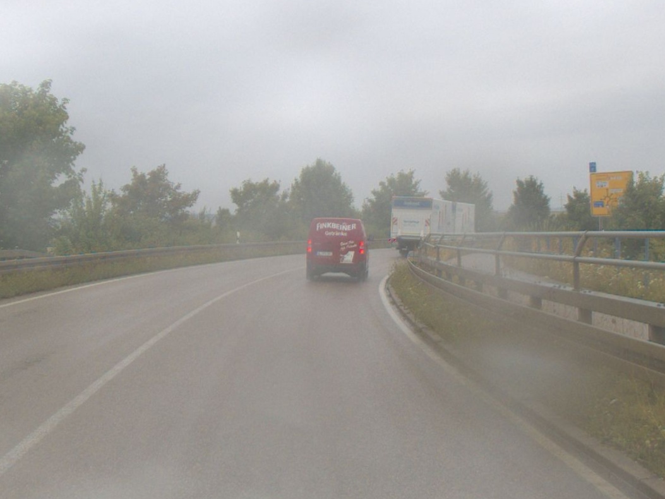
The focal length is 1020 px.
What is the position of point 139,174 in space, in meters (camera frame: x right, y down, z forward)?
(-9.75, -3.60, 50.87)

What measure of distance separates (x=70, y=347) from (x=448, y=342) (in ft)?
16.8

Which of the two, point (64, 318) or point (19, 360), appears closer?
point (19, 360)

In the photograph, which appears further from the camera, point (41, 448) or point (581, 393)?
point (581, 393)

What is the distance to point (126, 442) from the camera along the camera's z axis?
7402 millimetres

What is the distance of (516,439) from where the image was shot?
7.81m

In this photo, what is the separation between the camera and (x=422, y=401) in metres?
9.54

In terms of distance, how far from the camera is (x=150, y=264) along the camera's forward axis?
33.7m

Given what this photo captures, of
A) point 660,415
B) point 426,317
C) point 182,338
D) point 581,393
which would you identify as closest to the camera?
point 660,415

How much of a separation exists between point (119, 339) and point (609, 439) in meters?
7.99

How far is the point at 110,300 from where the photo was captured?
20.7 metres

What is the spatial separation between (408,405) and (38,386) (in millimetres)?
3508

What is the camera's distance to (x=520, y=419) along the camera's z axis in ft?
28.4

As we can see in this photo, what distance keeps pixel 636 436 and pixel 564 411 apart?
1296 mm

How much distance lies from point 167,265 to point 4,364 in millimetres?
25692

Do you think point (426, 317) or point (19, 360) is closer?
point (19, 360)

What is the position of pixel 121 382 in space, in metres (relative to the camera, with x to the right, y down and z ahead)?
(-2.11, 1.27, 10.12)

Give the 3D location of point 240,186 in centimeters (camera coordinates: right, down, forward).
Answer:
(-614, -401, 6821)

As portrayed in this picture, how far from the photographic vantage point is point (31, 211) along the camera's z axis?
30.8 meters

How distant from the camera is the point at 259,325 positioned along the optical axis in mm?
16790

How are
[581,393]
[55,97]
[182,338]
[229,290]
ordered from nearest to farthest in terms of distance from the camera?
[581,393] → [182,338] → [229,290] → [55,97]

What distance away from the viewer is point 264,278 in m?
31.8

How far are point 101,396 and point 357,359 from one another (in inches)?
169
